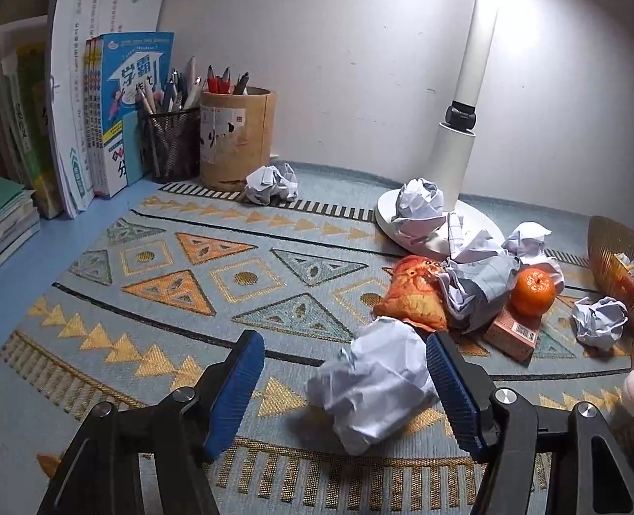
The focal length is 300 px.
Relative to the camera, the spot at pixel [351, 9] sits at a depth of 0.29m.
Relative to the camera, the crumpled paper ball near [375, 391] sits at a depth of 0.11m.
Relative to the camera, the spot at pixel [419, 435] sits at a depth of 0.14m.
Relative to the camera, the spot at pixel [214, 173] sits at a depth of 0.34m.
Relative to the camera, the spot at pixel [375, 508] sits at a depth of 0.11m.
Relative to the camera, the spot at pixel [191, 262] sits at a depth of 0.24m.
